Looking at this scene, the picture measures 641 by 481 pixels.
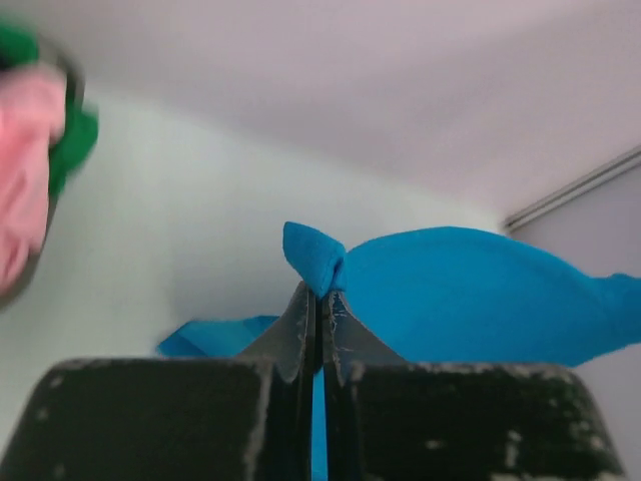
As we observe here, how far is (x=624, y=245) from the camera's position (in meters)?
0.769

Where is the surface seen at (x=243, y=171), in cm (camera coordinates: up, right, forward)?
(10.0, -11.9, 58.6)

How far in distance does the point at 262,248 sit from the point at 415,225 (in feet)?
1.075

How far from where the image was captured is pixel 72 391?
3.2cm

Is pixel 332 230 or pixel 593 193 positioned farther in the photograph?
pixel 593 193

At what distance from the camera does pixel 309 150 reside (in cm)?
68.0

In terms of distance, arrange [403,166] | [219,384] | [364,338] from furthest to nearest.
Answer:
[403,166] > [364,338] > [219,384]

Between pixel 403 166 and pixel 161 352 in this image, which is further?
pixel 403 166

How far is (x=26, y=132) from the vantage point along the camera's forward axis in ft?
1.116

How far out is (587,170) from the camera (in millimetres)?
812

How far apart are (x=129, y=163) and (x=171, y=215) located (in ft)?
0.281

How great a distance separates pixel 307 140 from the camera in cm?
67.7

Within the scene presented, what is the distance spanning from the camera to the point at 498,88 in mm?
592

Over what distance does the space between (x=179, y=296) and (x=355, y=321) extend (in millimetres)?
401

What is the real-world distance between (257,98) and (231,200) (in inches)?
6.43

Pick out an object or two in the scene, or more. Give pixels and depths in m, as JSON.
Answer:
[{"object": "pink shirt", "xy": [25, 160], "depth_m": 0.342}, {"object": "green shirt", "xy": [75, 140], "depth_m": 0.390}]

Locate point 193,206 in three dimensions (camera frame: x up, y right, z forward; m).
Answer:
(0.042, -0.172, 0.517)

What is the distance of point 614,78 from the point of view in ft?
1.928
